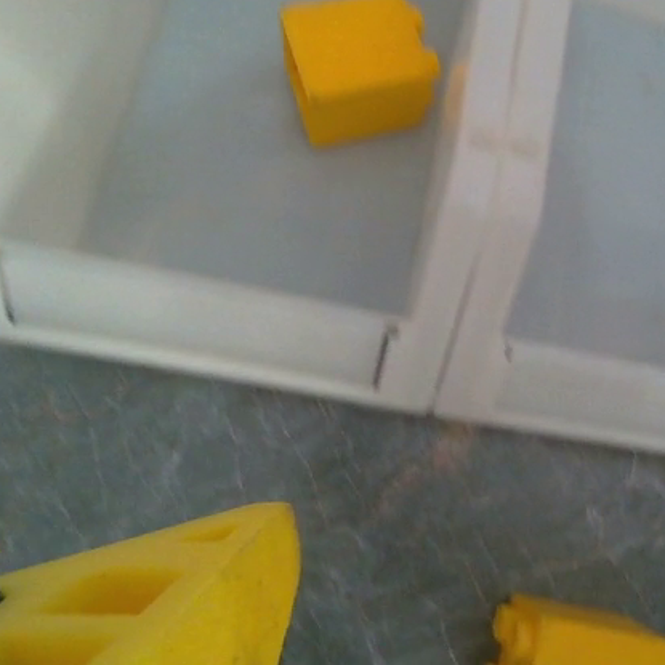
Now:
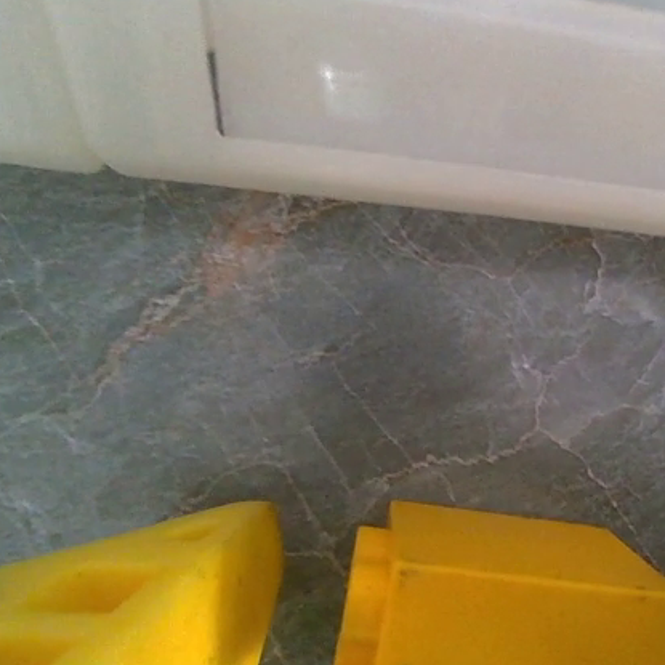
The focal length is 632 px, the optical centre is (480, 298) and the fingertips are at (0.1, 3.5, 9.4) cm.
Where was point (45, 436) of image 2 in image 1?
[347, 538]
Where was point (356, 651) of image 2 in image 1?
out of view
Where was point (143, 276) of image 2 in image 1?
[402, 454]
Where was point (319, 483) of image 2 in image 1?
[484, 573]
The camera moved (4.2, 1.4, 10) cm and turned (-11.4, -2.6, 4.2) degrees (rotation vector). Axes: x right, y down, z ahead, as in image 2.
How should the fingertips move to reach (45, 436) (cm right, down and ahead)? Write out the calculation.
In image 1: (347, 538)
Lens distortion: small
Corrected for the turn = (347, 538) rotated by (11.4, 2.6, -4.2) degrees = (395, 409)
Disparity in x = 395 − 45 = 350 px
Pixels from centre = 395 − 480 = -85 px
Depth = (focal length × move right − pixels from centre × move ahead) / disparity = (632 × 4.2 − (-85) × 10) / 350 = (2654.4 − (-850)) / 350 = 3504.4 / 350 = 10.0 cm
Right of the camera = (x − centre x) × depth / focal length = (45 − 480) × 10.0 / 632 = -6.9 cm
Down from the camera = (y − centre y) × depth / focal length = (436 − 298) × 10.0 / 632 = 2.2 cm
Offset = (right, down, depth) − fingertips = (-6.9, 2.2, 10.0) − (0.1, 3.5, 9.4) = (-7.0, -1.3, 0.6) cm
Would closing now pinch that exact spot? no
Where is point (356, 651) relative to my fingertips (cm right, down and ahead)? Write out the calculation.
In image 1: out of view, so can't triangulate
Estimated depth ≈ 7.8 cm
Right of the camera = (x − centre x) × depth / focal length = (356 − 480) × 7.8 / 632 = -1.5 cm
Down from the camera = (y − centre y) × depth / focal length = (651 − 298) × 7.8 / 632 = 4.4 cm
Offset = (right, down, depth) − fingertips = (-1.5, 4.4, 7.8) − (0.1, 3.5, 9.4) = (-1.6, 0.9, -1.6) cm
Would closing now pinch that exact spot? yes
